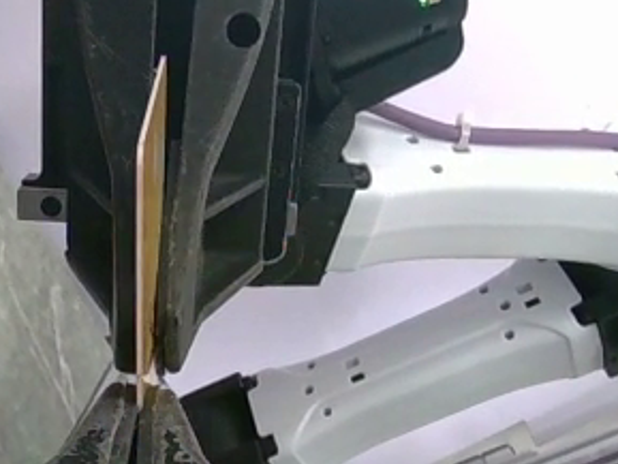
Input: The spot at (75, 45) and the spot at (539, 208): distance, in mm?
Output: 251 mm
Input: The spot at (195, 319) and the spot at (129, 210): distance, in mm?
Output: 27 mm
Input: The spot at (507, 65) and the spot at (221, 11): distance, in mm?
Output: 597 mm
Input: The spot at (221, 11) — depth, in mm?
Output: 194 mm
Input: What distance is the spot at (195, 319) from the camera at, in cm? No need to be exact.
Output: 18 cm
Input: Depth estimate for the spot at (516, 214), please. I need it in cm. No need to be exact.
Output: 39 cm
